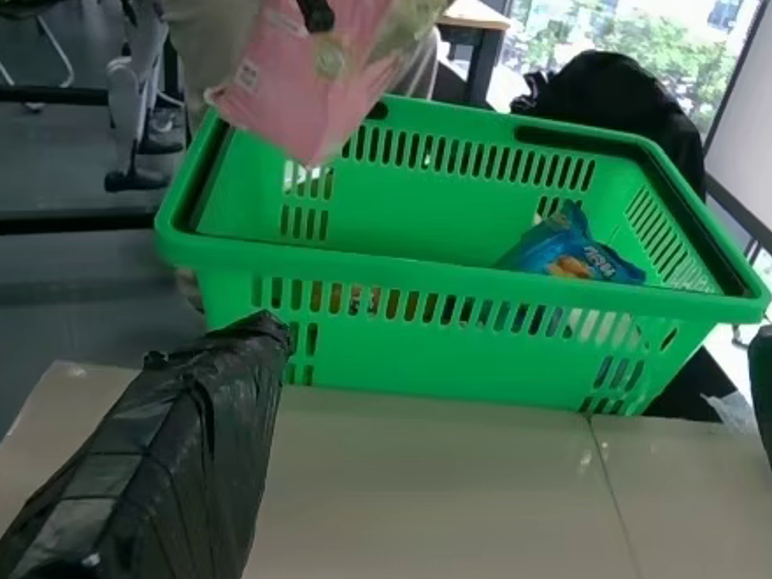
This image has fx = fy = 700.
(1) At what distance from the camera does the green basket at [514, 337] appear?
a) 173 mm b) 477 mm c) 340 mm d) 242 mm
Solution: b
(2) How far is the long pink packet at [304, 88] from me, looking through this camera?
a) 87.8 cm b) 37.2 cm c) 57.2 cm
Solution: b
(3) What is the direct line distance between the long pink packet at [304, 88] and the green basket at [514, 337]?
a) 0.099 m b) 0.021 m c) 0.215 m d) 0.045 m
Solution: c
